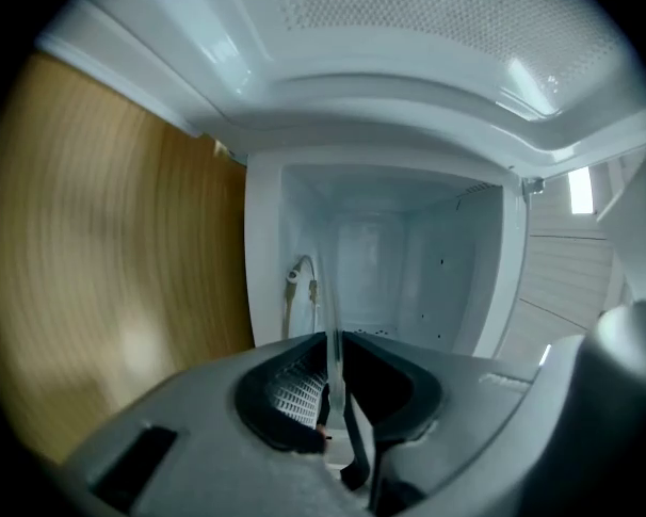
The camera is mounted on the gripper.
Q1. What's the distance between point (430,141) and point (328,110)?
A. 12cm
B. 9cm
C. 4cm
D. 6cm
A1. D. 6cm

Q2. Point (362,241): less than 40cm from camera?
A. Yes
B. No
A2. A. Yes

Q3. Looking at this photo, what's the depth of point (251,241)?
A. 7cm
B. 11cm
C. 18cm
D. 5cm
A3. B. 11cm

Q4. Based on this photo, what's the distance between point (362,241) and point (256,221)?
A. 5cm
B. 25cm
C. 11cm
A4. B. 25cm

Q5. Point (214,328) is less than 6.6cm from camera, true?
A. Yes
B. No
A5. B. No

Q6. How far does the camera sit from point (256,221)?
A. 5cm
B. 2cm
C. 11cm
D. 23cm
A6. C. 11cm

Q7. Looking at this photo, what's the depth of point (401,279)?
A. 75cm
B. 20cm
C. 31cm
D. 48cm
A7. C. 31cm

